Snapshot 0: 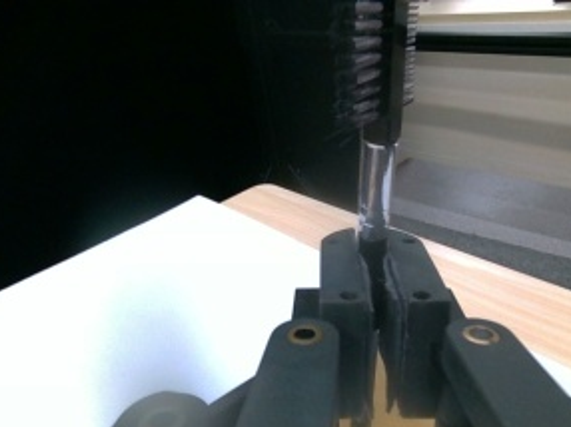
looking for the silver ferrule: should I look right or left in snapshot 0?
right
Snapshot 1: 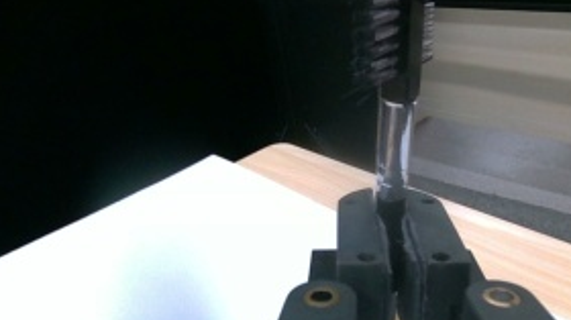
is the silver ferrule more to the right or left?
right
